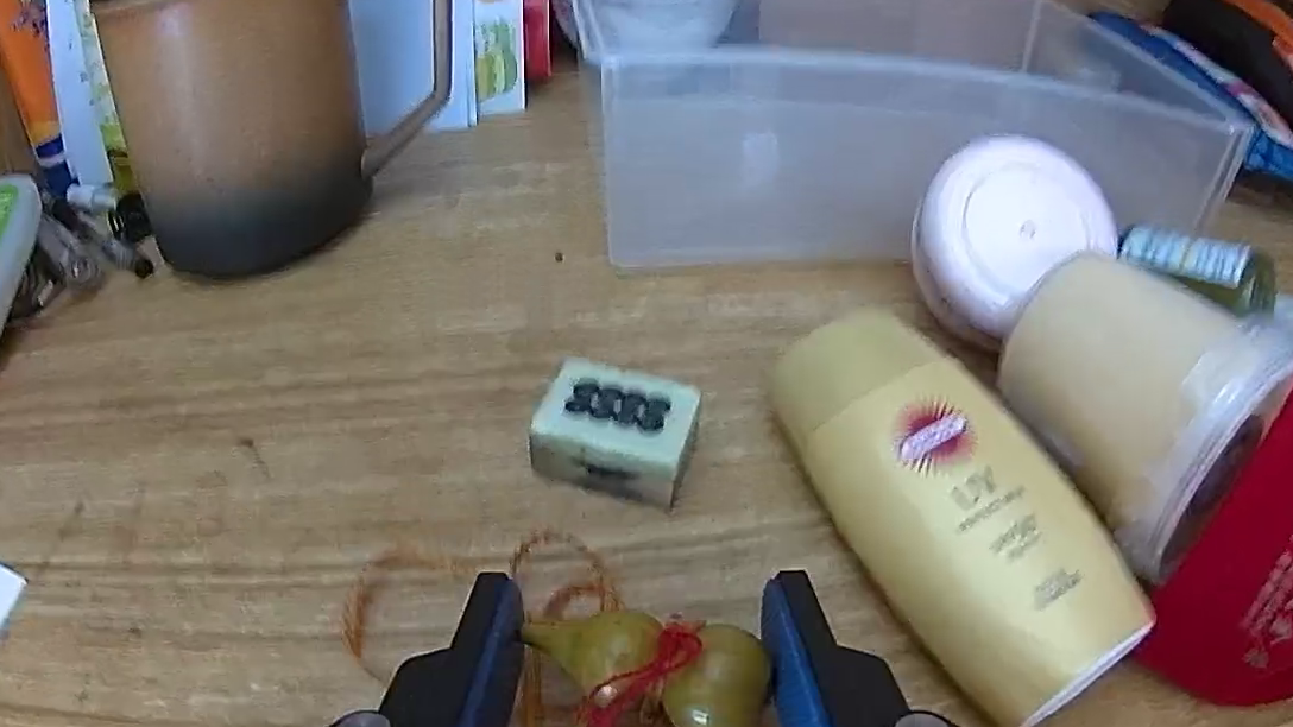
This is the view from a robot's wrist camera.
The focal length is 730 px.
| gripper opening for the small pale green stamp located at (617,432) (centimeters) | 4 |
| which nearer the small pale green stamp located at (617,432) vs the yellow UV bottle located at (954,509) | yellow UV bottle |
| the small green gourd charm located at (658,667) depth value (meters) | 0.10 |
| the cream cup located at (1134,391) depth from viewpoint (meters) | 0.13 |
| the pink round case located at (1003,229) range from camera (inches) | 7 |
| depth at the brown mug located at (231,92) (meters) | 0.17 |
